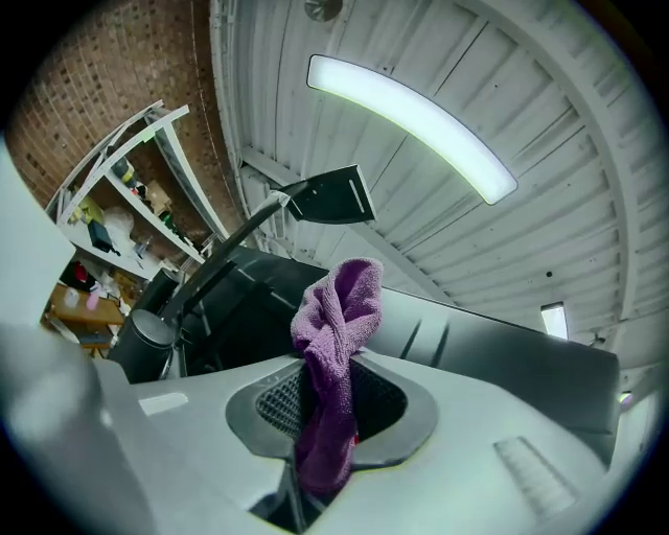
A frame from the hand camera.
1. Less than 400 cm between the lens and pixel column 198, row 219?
Yes.
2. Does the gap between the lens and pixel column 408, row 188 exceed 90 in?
No.
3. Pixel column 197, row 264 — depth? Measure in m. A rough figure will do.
Somewhere near 2.21 m.
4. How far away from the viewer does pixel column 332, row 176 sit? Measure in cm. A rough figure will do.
Roughly 25 cm from the viewpoint.
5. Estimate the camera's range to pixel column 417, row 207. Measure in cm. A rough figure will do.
126 cm.
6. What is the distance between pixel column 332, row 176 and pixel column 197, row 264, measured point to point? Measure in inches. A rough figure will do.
They're about 120 in apart.
